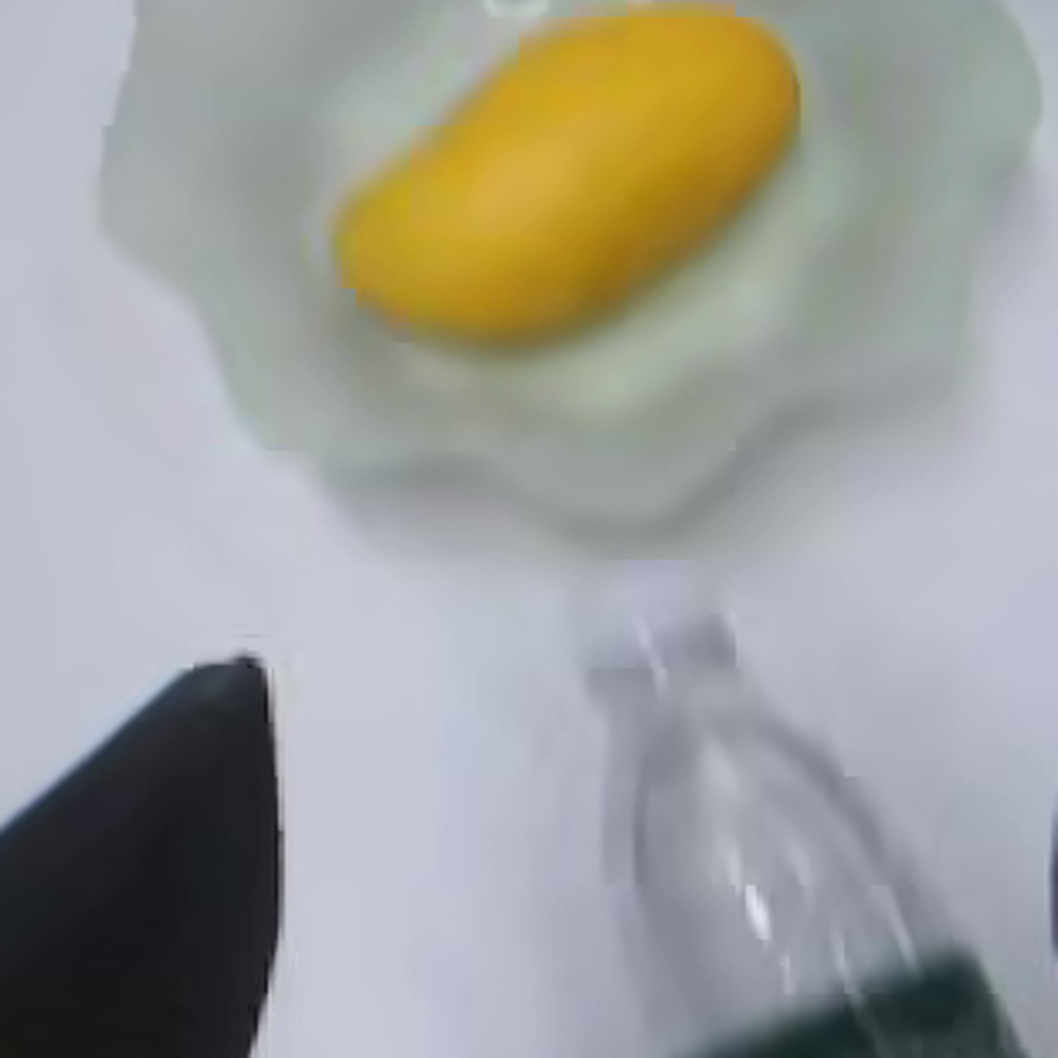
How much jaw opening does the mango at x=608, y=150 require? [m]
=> Probably around 0.061 meters.
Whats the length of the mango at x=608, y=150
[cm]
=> Roughly 10.9 centimeters at its longest.
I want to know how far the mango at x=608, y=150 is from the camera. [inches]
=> That's 14.7 inches.
